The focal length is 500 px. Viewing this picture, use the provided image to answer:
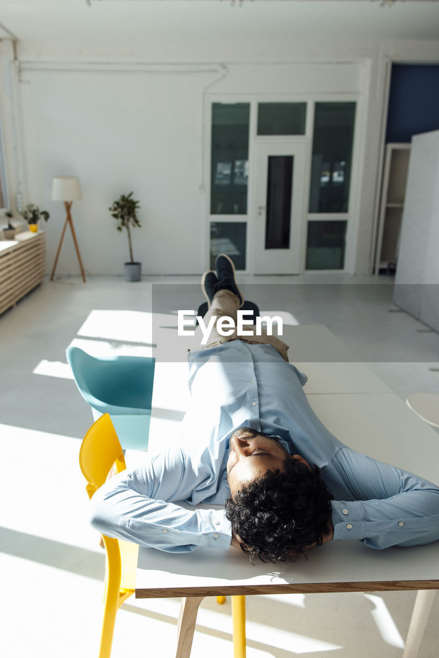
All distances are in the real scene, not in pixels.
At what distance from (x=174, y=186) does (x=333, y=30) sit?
3.04 meters

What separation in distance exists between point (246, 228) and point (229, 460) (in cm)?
671

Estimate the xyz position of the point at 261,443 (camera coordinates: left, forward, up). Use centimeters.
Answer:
(-12, 144, -33)

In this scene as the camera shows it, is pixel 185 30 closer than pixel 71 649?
No

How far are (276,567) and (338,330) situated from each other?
4.25 meters

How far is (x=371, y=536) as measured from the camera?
1.18 meters

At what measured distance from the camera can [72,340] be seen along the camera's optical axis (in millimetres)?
4726

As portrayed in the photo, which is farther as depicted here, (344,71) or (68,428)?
(344,71)

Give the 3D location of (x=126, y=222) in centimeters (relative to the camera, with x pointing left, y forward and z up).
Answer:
(140, 751, 161)

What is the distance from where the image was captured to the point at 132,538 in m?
1.19

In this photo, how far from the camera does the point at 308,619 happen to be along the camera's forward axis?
1.74 metres

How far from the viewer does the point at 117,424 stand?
2.12 meters

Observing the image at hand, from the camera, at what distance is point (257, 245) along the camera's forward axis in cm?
787

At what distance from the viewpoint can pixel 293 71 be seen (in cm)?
721

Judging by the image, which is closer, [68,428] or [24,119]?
[68,428]

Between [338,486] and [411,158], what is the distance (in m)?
5.32

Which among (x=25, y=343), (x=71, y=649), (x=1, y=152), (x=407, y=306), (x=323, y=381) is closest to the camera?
(x=71, y=649)

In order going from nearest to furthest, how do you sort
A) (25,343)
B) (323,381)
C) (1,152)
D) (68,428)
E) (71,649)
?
(71,649), (323,381), (68,428), (25,343), (1,152)

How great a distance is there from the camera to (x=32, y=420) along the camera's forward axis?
3136 mm

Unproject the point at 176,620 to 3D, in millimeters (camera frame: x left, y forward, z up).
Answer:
(149, 1740, -1014)

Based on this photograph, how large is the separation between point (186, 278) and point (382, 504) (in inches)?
265

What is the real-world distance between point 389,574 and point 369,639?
2.36 ft

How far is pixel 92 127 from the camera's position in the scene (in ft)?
24.1
